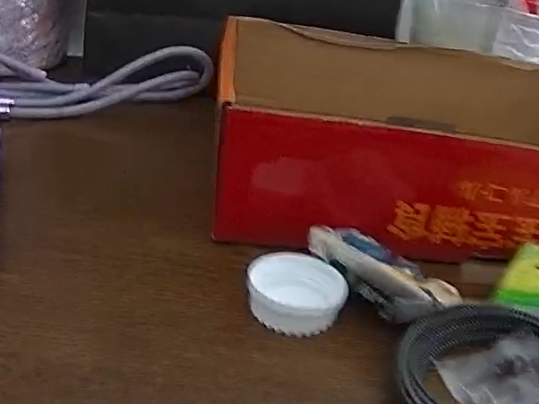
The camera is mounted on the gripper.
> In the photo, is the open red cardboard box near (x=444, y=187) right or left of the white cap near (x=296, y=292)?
right
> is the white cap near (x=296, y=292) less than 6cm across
yes
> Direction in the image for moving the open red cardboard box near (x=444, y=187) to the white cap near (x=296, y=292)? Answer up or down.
down
